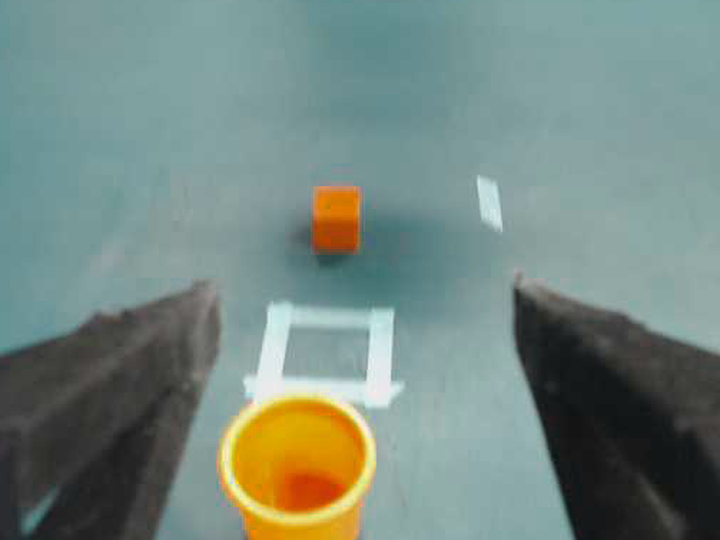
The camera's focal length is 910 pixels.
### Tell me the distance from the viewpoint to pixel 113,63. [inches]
about 26.5 inches

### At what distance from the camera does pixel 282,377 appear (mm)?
about 453 millimetres

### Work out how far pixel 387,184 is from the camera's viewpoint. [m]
about 0.573 metres

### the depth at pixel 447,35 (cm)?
about 71.9 centimetres

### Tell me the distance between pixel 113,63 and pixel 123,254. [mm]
about 217 millimetres

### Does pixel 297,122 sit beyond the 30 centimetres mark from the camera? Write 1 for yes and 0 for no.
1

